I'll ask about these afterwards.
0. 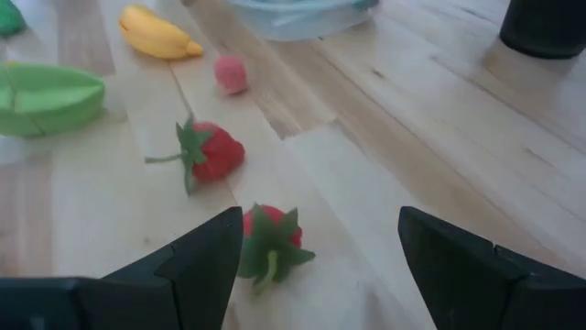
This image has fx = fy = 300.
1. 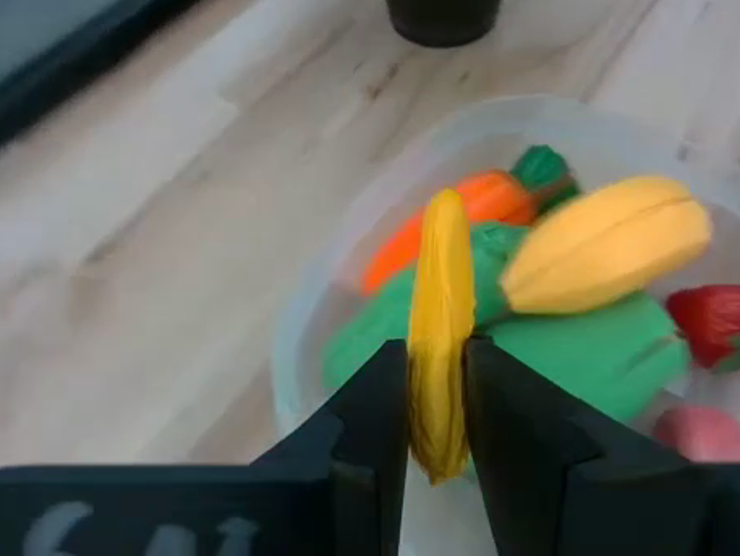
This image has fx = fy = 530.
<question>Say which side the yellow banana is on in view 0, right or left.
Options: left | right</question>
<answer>left</answer>
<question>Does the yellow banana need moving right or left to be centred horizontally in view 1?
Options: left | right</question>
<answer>left</answer>
